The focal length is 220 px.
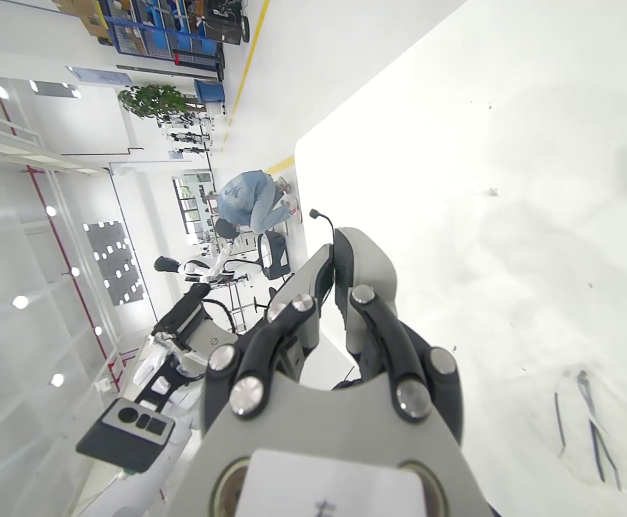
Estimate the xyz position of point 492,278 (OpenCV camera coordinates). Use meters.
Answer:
(0.171, 0.039, 0.233)

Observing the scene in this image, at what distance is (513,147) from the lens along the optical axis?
0.644 ft

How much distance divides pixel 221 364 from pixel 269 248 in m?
3.026

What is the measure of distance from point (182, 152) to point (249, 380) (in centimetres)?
694.6

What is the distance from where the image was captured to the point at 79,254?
4.961 meters

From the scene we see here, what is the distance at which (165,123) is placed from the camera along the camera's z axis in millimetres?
4822

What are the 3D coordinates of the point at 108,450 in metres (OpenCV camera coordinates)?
(-0.203, 0.190, 0.197)

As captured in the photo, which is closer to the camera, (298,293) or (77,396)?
(298,293)

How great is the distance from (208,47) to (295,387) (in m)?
5.404

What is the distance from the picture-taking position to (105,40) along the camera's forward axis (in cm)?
336.6

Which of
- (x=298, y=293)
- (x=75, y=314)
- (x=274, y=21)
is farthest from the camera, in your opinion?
(x=75, y=314)

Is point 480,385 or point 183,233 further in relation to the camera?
point 183,233

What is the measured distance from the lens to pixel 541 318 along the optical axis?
0.665 ft

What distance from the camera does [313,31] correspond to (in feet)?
5.268

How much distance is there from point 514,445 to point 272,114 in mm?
3075

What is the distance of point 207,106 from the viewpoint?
4.646m

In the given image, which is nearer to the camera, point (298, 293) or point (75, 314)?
point (298, 293)

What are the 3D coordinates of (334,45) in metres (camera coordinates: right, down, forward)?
(0.013, -1.291, 1.437)

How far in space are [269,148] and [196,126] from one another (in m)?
3.480

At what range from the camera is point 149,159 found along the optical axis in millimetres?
5334

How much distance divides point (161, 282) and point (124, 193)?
2.332 meters

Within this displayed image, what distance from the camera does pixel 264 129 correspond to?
9.727 ft

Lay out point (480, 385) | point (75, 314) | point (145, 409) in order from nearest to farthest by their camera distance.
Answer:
point (145, 409)
point (480, 385)
point (75, 314)
